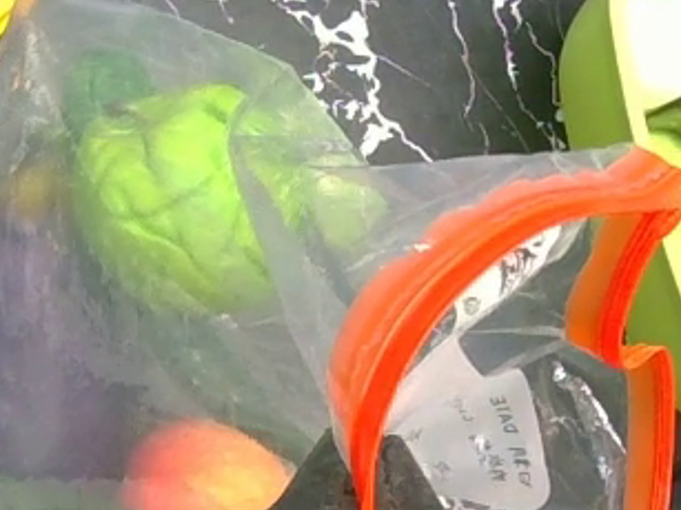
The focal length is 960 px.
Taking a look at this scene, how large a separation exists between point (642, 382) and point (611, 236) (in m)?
0.038

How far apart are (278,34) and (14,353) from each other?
8.02 inches

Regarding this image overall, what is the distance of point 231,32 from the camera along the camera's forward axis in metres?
0.444

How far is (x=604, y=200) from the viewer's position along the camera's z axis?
0.462ft

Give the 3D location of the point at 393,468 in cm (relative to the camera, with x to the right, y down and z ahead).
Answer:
(0.7, 2.7, 12.0)

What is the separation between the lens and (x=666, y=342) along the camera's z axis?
458 millimetres

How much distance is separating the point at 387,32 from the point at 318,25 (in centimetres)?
3.6

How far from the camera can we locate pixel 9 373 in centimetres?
32.3

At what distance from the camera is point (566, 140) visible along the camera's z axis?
510 mm

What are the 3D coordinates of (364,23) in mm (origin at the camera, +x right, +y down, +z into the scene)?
(12, -111, 473)

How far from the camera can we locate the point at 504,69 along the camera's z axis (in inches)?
19.78

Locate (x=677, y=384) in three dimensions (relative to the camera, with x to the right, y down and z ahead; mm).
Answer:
(168, 65, 468)

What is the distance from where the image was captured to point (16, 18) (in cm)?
39.9

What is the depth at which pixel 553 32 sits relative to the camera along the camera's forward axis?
51.9 cm

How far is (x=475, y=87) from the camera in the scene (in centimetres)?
49.3
